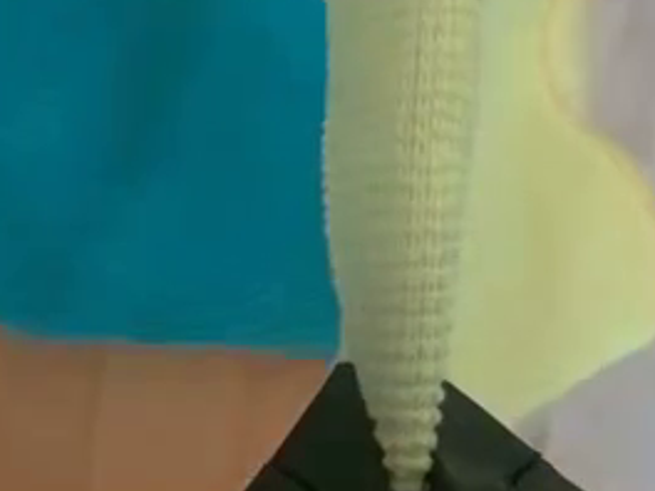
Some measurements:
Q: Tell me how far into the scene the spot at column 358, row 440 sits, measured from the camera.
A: Approximately 0.080 m.
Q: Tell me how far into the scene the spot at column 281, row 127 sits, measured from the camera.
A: Approximately 0.231 m.
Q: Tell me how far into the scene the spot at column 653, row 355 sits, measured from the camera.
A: Approximately 0.283 m.
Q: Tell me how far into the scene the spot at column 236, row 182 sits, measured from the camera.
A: Approximately 0.231 m.
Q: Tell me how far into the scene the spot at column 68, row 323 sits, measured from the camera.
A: Approximately 0.226 m.
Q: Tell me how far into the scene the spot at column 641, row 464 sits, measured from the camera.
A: Approximately 0.281 m.
